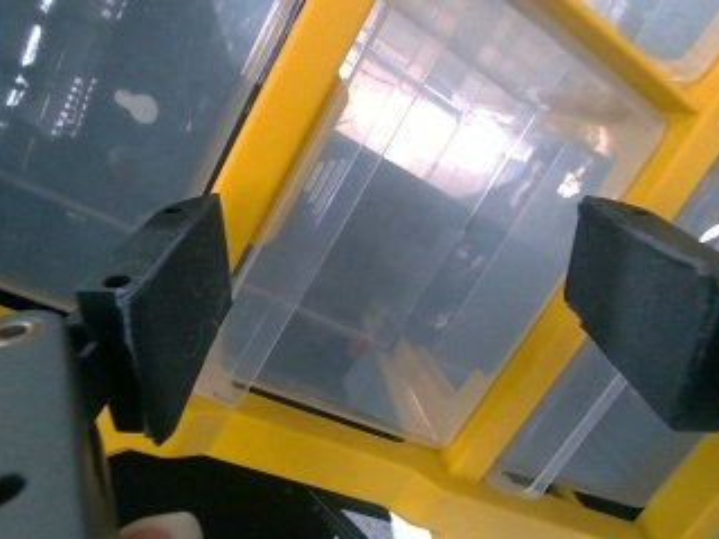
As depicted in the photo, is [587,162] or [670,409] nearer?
[670,409]

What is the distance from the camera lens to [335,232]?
0.362ft

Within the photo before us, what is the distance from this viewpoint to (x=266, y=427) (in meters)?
0.122

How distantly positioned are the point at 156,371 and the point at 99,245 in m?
0.041

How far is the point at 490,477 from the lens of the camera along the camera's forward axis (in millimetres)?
147

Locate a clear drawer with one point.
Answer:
[430, 214]

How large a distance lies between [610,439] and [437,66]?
0.134 metres

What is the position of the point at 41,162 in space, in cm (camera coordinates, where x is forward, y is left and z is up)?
(10.3, 6.7, 2.3)

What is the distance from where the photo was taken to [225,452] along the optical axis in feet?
0.400

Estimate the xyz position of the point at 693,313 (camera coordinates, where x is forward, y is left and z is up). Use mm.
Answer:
(76, -53, -7)

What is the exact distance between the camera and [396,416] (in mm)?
139

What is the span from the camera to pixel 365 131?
106 millimetres

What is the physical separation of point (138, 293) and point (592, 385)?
124 millimetres

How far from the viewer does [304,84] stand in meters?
0.098

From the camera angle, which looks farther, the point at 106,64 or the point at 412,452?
the point at 412,452

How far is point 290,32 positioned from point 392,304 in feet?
0.219

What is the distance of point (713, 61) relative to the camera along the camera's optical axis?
0.119 metres

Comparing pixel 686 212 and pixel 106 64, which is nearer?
pixel 106 64
